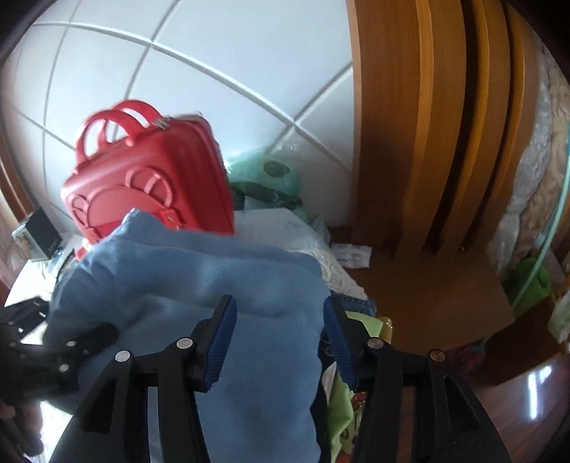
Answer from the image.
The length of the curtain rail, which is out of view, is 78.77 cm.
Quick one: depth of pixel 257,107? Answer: 43.1 cm.
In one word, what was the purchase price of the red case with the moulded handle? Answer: Unknown
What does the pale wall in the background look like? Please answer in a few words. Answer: White with diagonal tile lines
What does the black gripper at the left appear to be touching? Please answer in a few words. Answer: A piece of blue-grey fabric
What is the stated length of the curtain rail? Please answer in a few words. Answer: 78.77 cm
